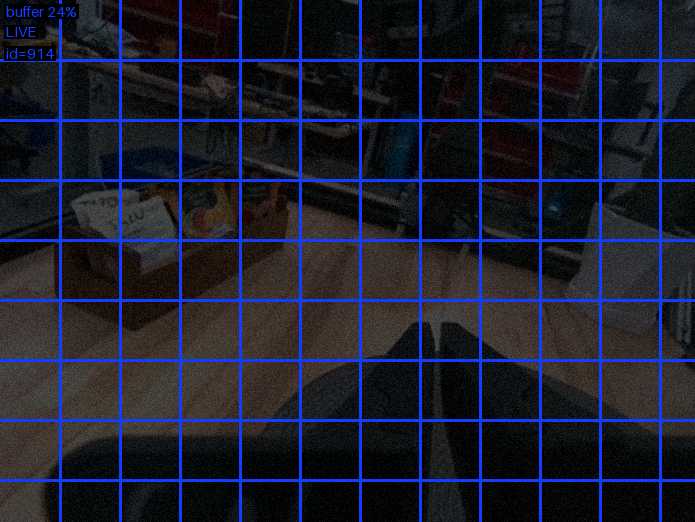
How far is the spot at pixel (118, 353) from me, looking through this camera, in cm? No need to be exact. 36 centimetres
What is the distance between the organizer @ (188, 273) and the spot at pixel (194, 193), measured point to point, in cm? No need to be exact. 9 centimetres
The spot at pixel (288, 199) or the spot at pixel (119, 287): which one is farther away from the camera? the spot at pixel (288, 199)
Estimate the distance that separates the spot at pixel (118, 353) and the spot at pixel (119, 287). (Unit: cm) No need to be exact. 5 centimetres
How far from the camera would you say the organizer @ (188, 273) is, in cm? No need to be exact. 43 centimetres
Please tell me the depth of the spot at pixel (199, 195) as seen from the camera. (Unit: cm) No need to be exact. 48 centimetres
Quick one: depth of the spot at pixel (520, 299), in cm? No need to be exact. 61 centimetres
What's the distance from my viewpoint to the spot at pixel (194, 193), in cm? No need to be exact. 48 centimetres
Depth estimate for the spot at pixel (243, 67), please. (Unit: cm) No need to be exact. 492 centimetres
